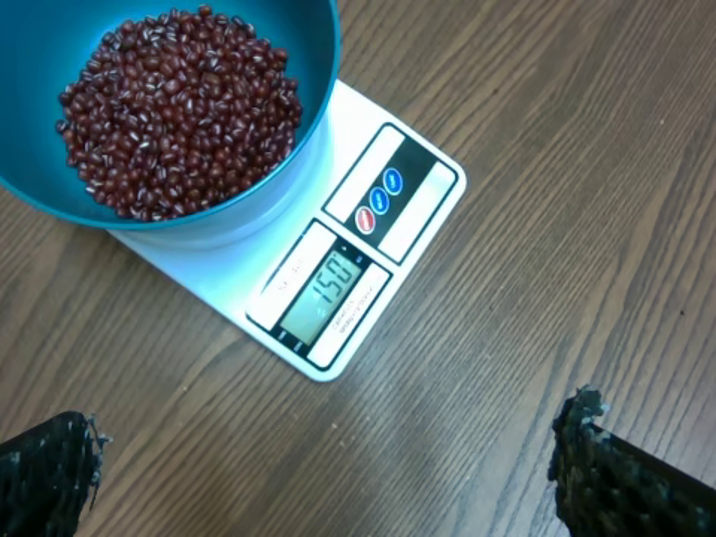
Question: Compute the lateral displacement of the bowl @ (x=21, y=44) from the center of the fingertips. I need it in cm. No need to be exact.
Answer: It comes to 15 cm to the left.

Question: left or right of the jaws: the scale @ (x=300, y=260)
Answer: Easy: left.

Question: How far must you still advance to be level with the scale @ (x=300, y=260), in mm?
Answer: 174 mm in the pointing direction.

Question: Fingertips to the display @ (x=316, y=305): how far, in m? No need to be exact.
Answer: It measures 0.17 m.

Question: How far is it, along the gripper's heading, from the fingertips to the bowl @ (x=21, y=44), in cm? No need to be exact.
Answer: It's 18 cm.

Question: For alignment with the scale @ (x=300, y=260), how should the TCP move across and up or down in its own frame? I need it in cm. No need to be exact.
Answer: Aligning the claw with the scale @ (x=300, y=260) in gripper coordinates takes 2 cm to the left and 4 cm down.

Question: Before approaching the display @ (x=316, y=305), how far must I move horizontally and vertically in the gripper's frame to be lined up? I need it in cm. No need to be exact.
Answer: Go 1 cm to the left and 6 cm down.

